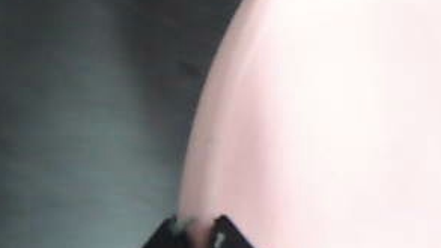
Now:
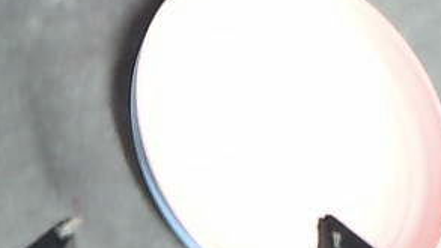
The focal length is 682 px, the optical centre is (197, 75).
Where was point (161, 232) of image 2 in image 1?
hidden
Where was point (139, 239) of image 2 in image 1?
hidden
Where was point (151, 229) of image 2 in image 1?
hidden
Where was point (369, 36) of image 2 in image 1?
out of view
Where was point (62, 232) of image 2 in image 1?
on the gripper
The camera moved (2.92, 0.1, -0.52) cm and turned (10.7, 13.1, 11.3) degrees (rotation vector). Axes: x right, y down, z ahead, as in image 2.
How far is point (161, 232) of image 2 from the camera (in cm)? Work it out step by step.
In image 1: hidden, so can't triangulate
Depth by eye: about 34.6 cm
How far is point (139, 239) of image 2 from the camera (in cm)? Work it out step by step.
In image 1: hidden, so can't triangulate
Depth by eye: about 34.0 cm
